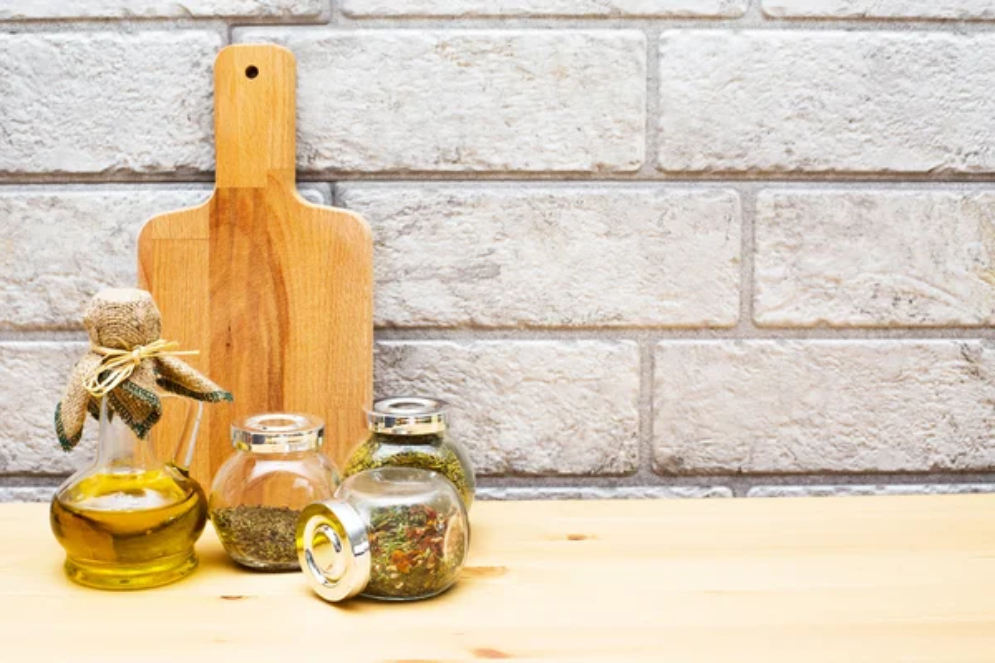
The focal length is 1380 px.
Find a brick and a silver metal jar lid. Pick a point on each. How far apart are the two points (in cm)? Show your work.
Brick: pixel (468, 98), depth ~ 91.7 cm
Silver metal jar lid: pixel (334, 549), depth ~ 72.6 cm
Gap in the image plane ~ 27.9 cm
Depth gap = 91.7 - 72.6 = 19.1 cm
Total distance = sqrt(gap in the image plane**2 + depth gap**2) = sqrt(27.9**2 + 19.1**2) = 33.8 cm
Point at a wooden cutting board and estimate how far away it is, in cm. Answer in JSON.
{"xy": [264, 274], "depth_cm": 88.3}
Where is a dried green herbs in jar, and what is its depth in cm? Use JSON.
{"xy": [385, 536], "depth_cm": 71.9}
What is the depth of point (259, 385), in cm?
87.9
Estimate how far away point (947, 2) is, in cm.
92.7
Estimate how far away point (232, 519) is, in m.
0.765
